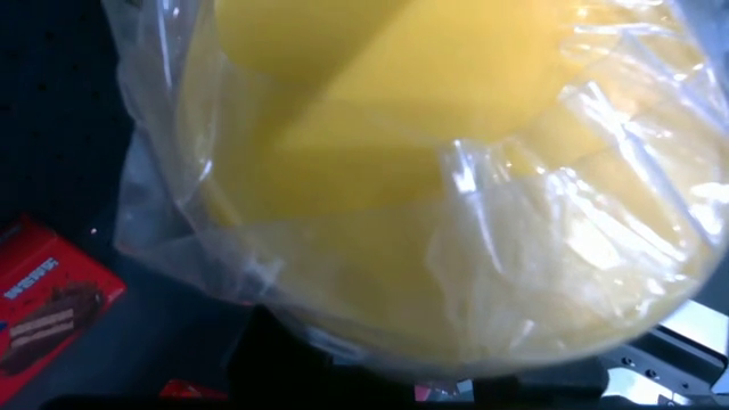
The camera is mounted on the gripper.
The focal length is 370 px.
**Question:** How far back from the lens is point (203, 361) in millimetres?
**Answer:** about 306 mm

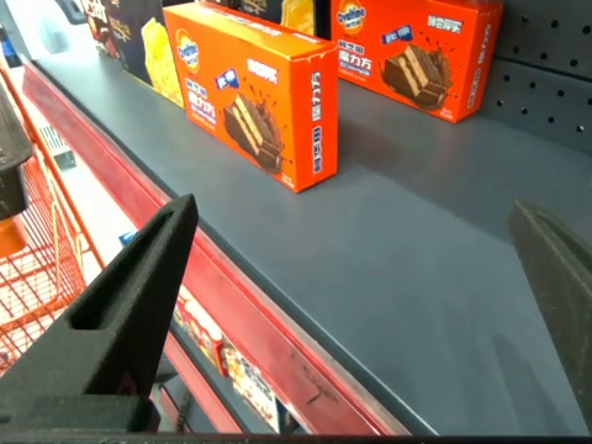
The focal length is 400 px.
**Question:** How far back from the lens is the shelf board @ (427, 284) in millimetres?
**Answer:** about 254 mm

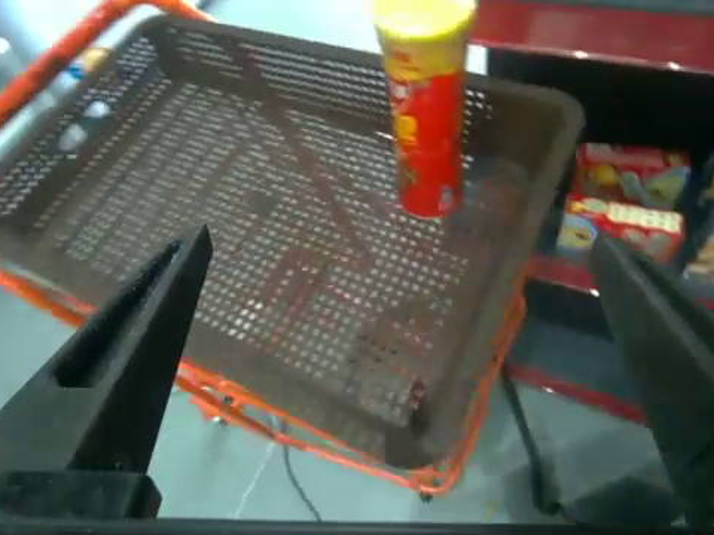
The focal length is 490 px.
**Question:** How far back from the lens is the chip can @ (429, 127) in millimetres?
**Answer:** about 358 mm

